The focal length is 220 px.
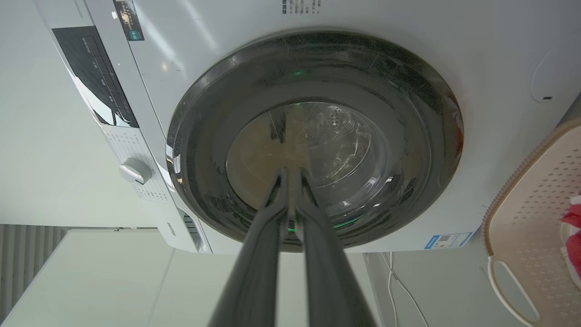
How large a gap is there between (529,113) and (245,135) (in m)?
0.481

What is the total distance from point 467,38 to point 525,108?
0.609 feet

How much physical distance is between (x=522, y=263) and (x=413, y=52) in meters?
0.432

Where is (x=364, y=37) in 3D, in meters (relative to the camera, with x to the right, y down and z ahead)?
(0.092, -0.151, 0.268)

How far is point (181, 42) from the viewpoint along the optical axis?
0.922 feet

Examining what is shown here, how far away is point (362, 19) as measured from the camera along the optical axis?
10.65 inches

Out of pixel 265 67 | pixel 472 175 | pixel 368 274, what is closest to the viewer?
pixel 265 67

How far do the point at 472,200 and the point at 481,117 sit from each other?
21.8 centimetres

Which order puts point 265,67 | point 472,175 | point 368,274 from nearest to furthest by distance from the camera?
point 265,67
point 472,175
point 368,274

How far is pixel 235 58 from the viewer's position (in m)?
0.271

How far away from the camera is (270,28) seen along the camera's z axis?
274mm

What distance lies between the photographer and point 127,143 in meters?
0.420

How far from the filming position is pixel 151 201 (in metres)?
0.502

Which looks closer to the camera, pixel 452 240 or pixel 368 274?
pixel 452 240

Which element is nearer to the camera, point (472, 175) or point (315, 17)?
point (315, 17)

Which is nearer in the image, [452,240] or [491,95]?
[491,95]

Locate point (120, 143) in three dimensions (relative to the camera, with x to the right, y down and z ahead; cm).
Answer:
(-32.0, -3.6, 42.3)

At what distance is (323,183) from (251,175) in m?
0.160

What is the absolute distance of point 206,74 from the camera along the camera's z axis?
0.911ft

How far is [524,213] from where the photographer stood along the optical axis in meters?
0.378

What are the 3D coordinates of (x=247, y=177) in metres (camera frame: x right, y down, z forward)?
(-0.083, 0.031, 0.452)

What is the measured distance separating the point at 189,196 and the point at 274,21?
0.316m

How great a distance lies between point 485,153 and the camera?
0.407m
